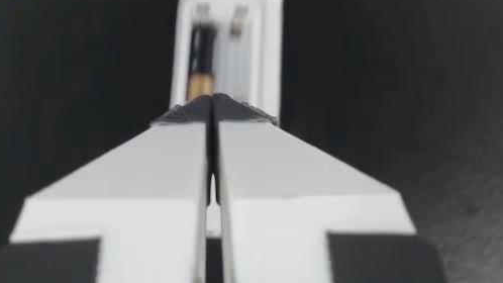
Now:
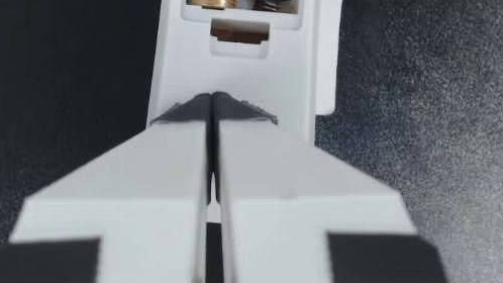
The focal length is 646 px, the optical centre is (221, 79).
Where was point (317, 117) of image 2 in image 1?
hidden
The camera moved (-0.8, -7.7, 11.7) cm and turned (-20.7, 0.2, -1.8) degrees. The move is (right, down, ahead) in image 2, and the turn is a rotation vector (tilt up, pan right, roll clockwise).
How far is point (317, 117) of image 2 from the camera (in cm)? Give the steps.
Match in image 1: hidden, so can't triangulate
Depth by eye ≈ 20.0 cm
